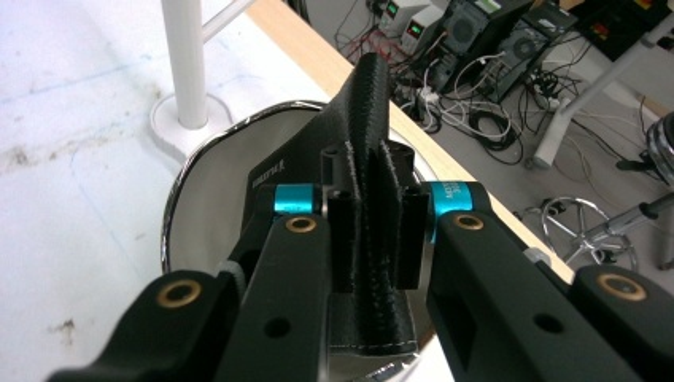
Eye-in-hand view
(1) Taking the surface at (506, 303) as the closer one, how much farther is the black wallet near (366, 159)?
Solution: The black wallet near (366, 159) sits 7.1 cm further back.
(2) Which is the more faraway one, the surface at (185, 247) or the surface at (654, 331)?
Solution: The surface at (185, 247) is further.
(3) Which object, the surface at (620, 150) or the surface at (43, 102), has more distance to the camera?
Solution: The farther one is the surface at (620, 150).
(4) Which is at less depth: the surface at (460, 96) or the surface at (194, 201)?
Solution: The surface at (194, 201) is closest.
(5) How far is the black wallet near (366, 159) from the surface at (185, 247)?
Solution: ~9.1 cm
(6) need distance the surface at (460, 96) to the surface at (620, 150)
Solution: Just about 83.1 cm.
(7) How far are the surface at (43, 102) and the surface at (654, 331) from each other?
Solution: Around 33.6 cm, point to point.
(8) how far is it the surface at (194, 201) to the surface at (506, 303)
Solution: approx 13.8 cm
